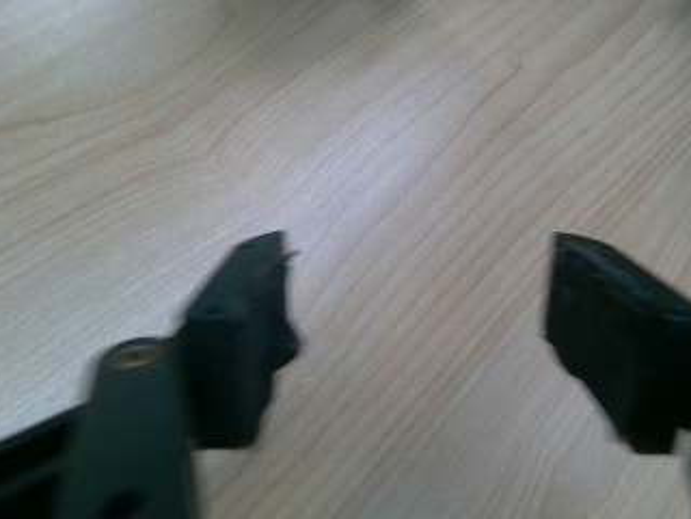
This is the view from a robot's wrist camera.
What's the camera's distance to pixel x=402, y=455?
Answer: Its depth is about 0.152 m.
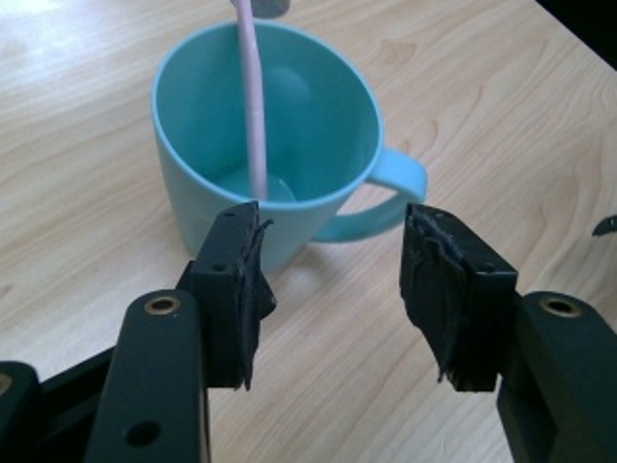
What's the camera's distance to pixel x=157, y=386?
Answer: Its depth is about 0.055 m.
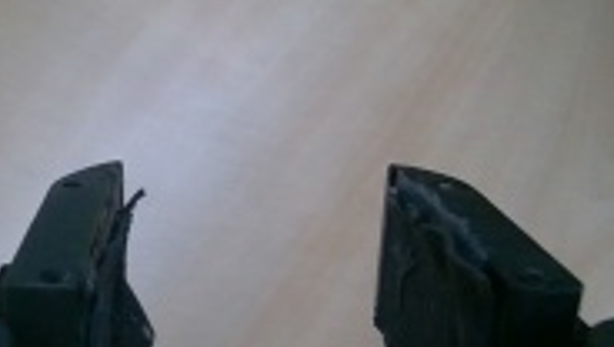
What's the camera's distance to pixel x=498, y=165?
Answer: Its depth is about 0.202 m.
